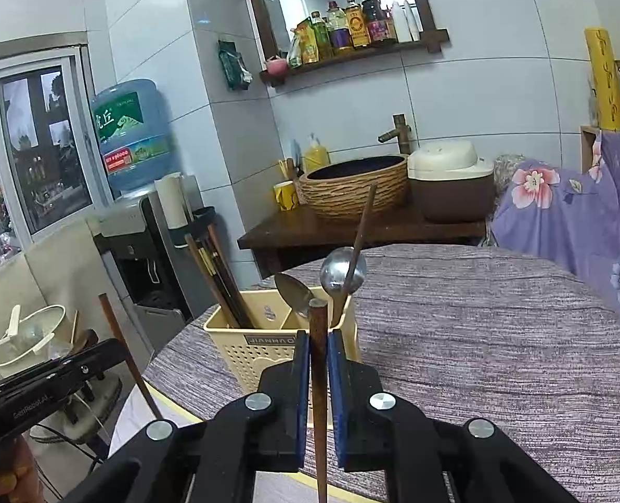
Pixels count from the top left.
Q1. Which has more distance from the camera: the spot at 352,388 or the spot at 565,79?
A1. the spot at 565,79

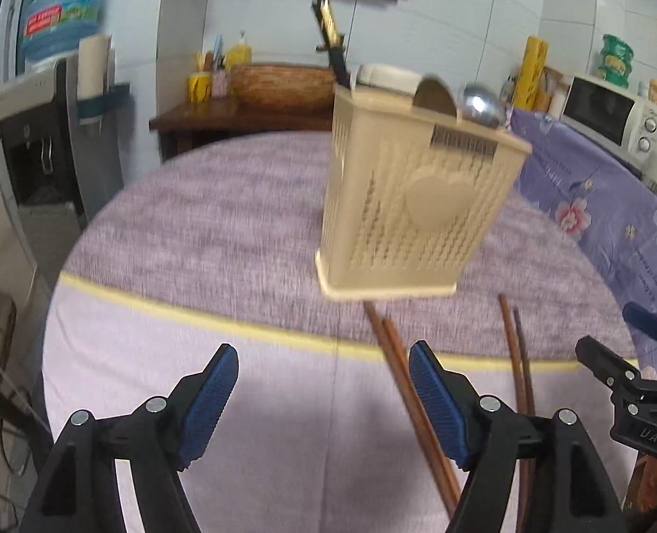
Q2. Which has more distance from the camera: the spot at 543,394 or the spot at 492,290?
A2. the spot at 492,290

